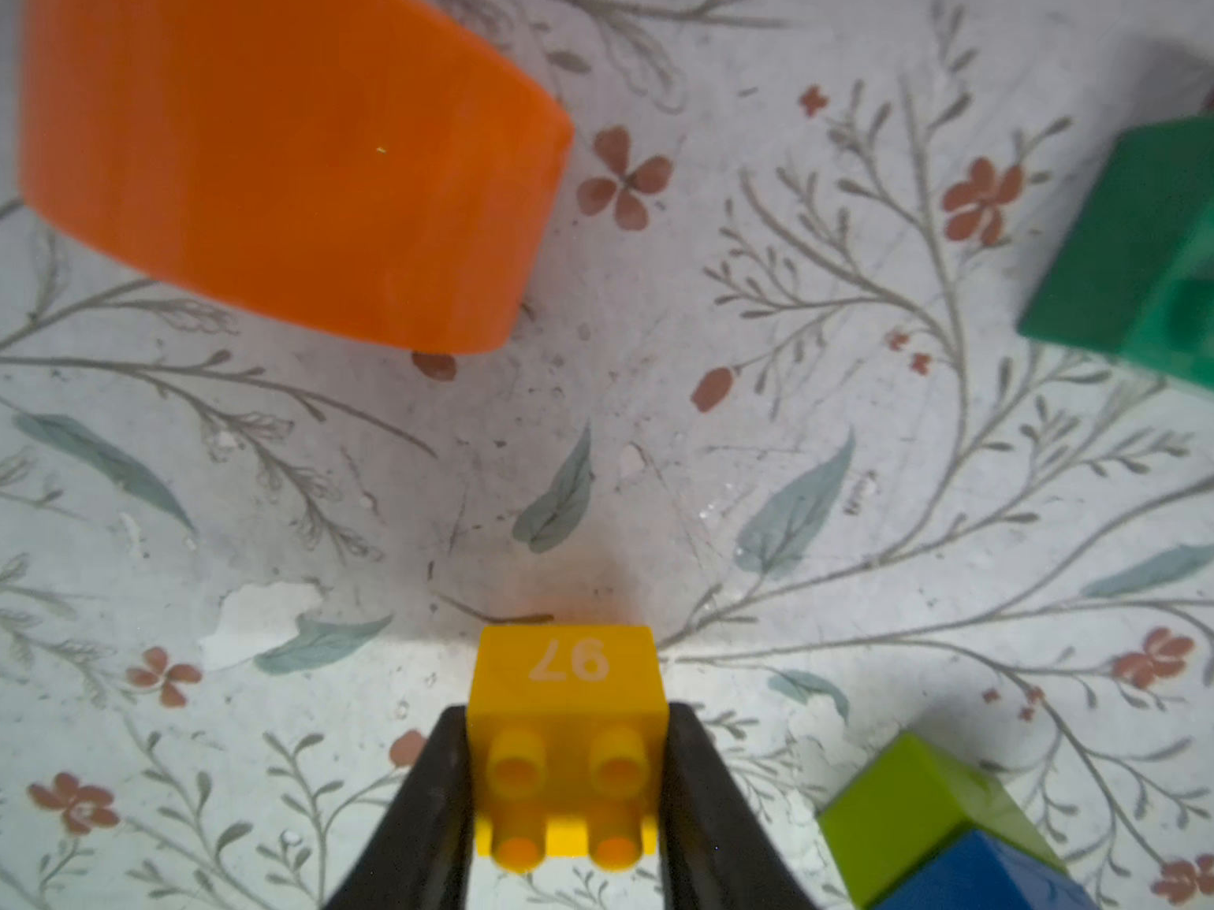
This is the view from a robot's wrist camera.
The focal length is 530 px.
Operator: How wide does the hand have to open to take the yellow brick located at (566, 692)?
Robot: Around 2.9 cm, I'd say.
Operator: The yellow brick located at (566, 692) is how far from the camera?
Robot: The yellow brick located at (566, 692) sits about 8.3 cm away.
